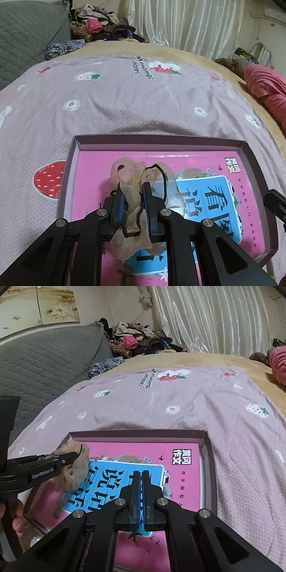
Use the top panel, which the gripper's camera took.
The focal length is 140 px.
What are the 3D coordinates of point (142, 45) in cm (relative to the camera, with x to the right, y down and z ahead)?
(1.1, -78.4, 89.5)

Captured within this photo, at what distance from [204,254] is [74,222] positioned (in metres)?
0.08

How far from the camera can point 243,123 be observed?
0.30 m

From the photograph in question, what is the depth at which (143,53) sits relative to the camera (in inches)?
26.14

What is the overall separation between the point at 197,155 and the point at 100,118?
174 mm

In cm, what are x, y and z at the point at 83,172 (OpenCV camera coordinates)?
(-7.7, 3.8, 16.2)

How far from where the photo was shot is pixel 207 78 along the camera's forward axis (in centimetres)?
49.6

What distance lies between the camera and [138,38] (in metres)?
1.44

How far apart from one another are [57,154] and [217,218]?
247mm

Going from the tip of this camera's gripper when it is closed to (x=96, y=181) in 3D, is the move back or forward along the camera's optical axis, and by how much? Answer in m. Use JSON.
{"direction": "forward", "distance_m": 0.030}

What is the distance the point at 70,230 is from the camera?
0.06 metres

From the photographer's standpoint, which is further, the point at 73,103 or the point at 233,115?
the point at 233,115

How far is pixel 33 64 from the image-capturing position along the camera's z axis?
0.50m

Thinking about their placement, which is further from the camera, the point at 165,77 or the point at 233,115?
the point at 165,77

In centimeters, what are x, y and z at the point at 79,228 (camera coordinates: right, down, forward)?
(-3.7, 5.0, 6.2)

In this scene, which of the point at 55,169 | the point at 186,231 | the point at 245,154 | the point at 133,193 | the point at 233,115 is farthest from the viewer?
the point at 233,115

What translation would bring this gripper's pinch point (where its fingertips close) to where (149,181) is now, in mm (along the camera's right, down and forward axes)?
(14, -9, -14)

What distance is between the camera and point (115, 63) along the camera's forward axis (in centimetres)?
43.0

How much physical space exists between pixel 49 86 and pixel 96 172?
299 mm

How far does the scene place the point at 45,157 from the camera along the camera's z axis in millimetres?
164

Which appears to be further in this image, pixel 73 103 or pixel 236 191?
pixel 73 103

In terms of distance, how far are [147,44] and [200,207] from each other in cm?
128.9

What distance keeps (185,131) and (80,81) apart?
11.37 inches

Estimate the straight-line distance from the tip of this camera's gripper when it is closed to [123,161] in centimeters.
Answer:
2.7

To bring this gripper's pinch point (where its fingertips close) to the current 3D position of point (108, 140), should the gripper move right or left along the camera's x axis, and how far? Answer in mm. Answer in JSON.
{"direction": "left", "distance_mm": 39}

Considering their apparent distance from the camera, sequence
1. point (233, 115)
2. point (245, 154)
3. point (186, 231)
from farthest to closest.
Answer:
point (233, 115) → point (245, 154) → point (186, 231)

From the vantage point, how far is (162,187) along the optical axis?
11.8 cm
